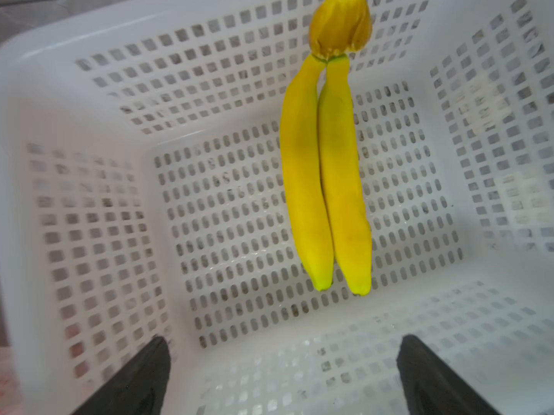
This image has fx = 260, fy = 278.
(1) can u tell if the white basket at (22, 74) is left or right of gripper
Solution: left
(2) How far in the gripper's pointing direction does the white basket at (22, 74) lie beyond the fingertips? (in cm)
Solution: 10.0 cm
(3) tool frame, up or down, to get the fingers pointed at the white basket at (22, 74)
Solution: up
